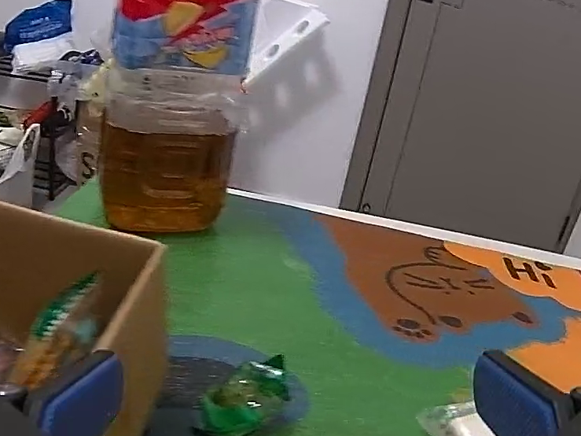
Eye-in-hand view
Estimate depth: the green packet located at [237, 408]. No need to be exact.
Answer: 0.27 m
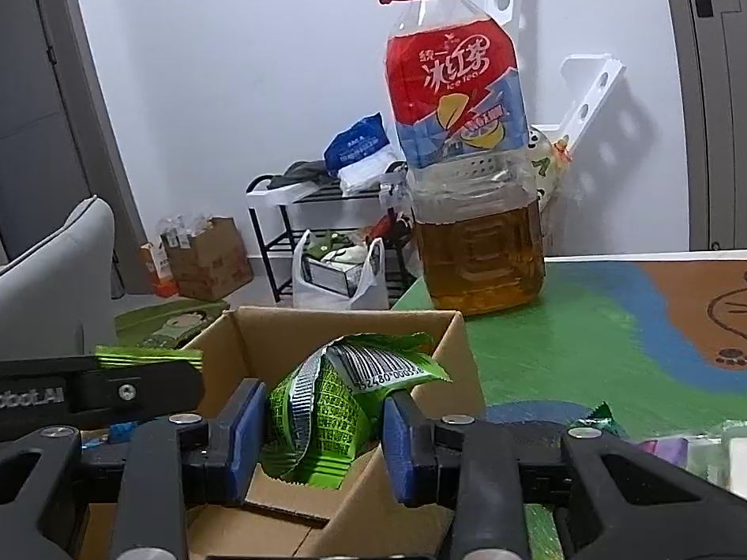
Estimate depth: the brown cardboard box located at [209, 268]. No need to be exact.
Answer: 2.56 m
